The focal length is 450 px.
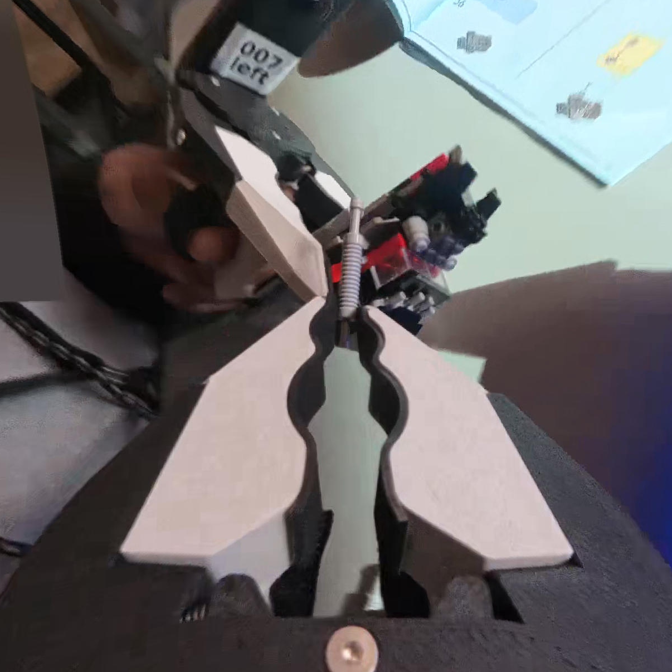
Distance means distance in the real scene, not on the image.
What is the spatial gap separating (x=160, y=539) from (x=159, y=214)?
0.679 ft

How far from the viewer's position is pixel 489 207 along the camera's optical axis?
6.80 inches

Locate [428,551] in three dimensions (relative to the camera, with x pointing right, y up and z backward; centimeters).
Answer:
(1.4, -3.3, -6.8)

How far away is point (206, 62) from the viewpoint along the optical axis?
24.0 cm

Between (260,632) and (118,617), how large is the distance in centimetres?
2.0

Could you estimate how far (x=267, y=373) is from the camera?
0.330 feet

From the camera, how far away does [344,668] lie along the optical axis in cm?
5.3

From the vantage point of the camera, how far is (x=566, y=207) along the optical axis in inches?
9.04

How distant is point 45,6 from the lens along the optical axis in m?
3.342

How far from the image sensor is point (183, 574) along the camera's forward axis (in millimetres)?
62

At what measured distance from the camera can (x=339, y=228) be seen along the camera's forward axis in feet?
0.609

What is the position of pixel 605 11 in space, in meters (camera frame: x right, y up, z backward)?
(0.157, 0.188, -0.259)

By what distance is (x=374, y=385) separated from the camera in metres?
0.109

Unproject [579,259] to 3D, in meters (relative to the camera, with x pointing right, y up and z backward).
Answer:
(0.120, 0.037, -0.217)
